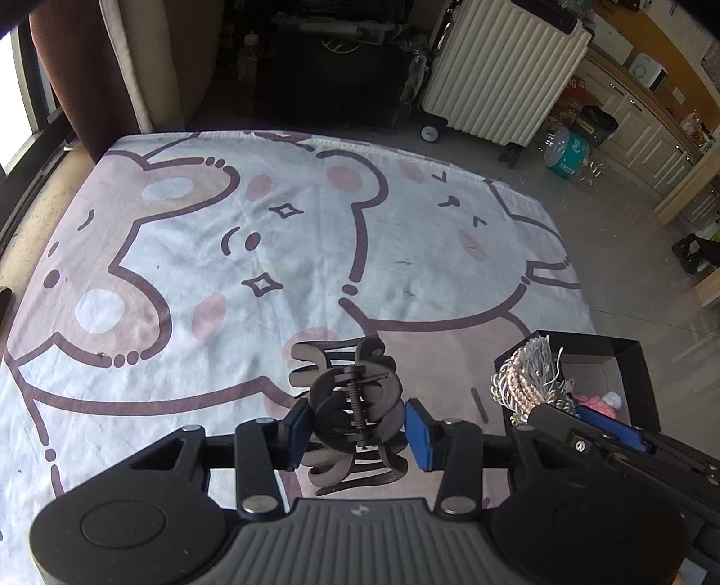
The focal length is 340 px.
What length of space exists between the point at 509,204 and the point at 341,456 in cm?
45.7

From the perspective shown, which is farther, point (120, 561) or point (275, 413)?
point (275, 413)

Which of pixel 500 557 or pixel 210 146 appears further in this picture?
pixel 210 146

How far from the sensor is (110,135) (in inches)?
13.12

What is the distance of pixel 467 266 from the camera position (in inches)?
14.35

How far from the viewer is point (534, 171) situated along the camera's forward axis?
89.5cm

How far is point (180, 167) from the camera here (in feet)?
1.124

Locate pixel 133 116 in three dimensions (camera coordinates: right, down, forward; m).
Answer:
(-0.321, -0.302, 0.324)

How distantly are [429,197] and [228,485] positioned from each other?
392mm

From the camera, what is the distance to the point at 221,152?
14.27 inches

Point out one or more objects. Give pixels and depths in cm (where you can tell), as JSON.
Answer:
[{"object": "tassel cord", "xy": [531, 383]}, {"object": "plastic water bottle", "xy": [567, 152]}, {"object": "white radiator", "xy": [500, 76], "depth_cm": 60.8}, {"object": "cartoon-bear blanket", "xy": [224, 269], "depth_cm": 29.2}]

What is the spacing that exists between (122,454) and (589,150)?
52.86 inches

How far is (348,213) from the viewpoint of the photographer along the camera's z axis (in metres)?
0.360

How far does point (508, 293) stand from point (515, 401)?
228 millimetres

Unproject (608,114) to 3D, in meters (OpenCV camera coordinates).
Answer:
(1.006, -0.866, 0.855)

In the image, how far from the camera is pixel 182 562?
4.0cm

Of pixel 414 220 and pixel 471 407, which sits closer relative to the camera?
pixel 471 407

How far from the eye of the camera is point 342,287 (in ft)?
1.024
